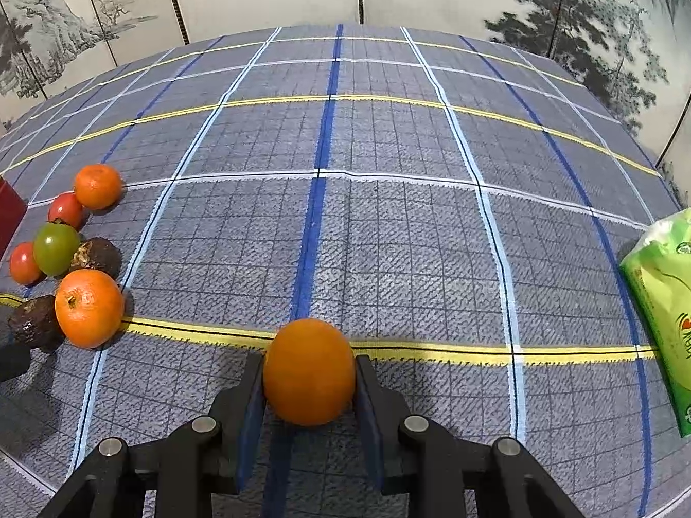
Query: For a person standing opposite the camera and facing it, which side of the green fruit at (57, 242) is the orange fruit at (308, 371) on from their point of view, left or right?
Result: Left
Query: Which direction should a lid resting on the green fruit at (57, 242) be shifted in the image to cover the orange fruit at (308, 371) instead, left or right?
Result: Right
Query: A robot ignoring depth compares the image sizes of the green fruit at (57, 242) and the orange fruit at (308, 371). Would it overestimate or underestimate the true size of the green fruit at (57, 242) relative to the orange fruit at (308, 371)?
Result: Underestimate
